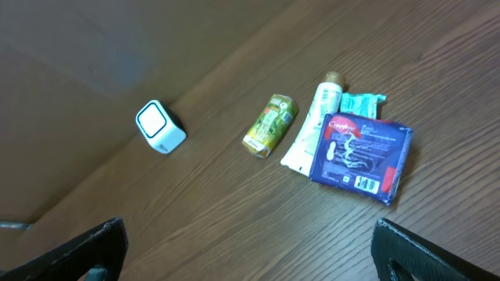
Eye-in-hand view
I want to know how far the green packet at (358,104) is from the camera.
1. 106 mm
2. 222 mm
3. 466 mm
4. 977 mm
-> 3
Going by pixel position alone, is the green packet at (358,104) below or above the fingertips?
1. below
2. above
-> 2
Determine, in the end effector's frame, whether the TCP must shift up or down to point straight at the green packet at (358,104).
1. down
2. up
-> 1
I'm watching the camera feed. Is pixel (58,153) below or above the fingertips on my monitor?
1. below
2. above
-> 2
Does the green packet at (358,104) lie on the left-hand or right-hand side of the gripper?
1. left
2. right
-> 2
